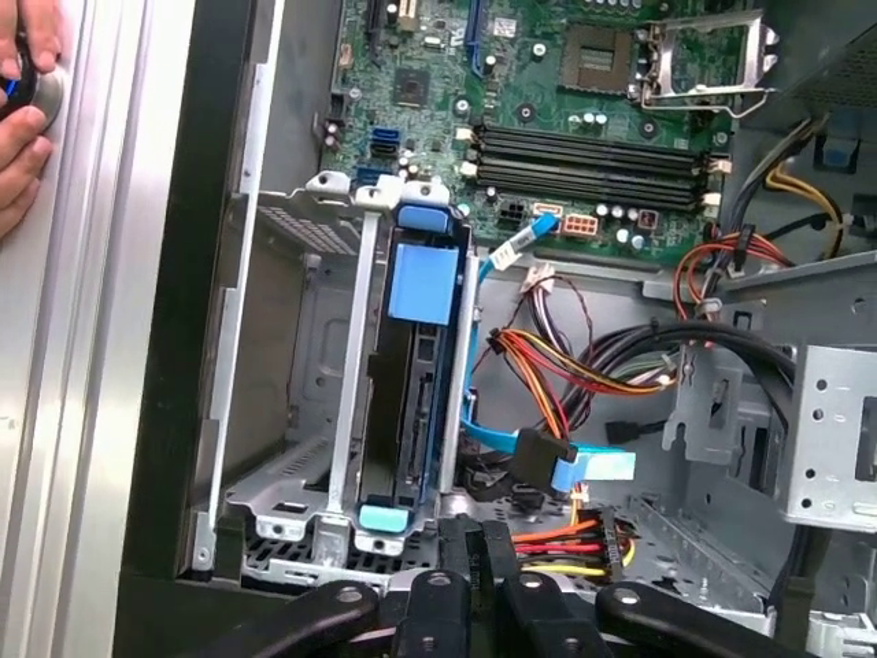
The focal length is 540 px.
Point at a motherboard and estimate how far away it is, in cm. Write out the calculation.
Location: (503, 102)
Edges: (329, 109), (731, 134)
Size in the image = √((731 - 329)² + (134 - 109)²) = 403 px
Real size ≈ 24.4 cm
Distance from the camera = focal length · real size / size in the image = 540 · 24.4 / 403 = 32.7 cm
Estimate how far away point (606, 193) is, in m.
0.322
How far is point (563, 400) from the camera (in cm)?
27.9
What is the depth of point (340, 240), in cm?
27.6
